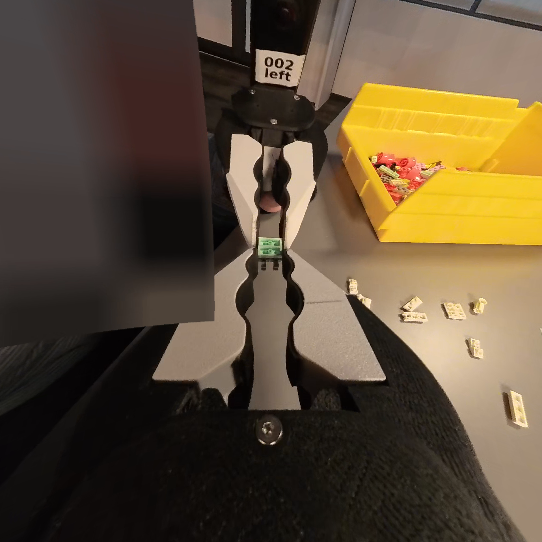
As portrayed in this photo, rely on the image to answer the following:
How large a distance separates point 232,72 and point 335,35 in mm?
1208

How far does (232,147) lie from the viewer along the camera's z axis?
0.178 m

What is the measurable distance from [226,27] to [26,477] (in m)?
3.399

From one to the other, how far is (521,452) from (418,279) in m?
0.152

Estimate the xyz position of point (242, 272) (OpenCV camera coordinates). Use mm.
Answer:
(-14, 1, 110)

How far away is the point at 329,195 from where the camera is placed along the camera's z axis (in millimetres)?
326

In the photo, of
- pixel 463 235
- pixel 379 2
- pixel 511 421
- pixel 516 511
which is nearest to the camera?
pixel 516 511

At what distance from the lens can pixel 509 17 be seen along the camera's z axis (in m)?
1.698

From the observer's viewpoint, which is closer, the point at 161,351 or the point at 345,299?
the point at 161,351

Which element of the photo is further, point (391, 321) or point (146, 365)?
point (391, 321)

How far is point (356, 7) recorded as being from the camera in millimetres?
1952

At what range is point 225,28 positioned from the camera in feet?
7.647

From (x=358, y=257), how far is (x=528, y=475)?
0.674 feet

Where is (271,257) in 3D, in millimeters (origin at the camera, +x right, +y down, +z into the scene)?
(0, -9, 150)

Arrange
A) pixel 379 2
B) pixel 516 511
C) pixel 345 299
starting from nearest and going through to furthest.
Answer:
pixel 345 299
pixel 516 511
pixel 379 2

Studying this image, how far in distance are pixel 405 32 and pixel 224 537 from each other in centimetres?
302.6

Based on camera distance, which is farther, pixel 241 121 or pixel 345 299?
pixel 241 121

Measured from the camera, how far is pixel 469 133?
364 mm

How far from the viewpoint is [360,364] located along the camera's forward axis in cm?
6.8

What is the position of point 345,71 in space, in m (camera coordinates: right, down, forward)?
(0.741, -1.974, 2.264)

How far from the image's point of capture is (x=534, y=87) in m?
1.838

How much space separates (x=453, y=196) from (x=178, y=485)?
10.98 inches

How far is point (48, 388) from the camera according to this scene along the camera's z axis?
0.761ft
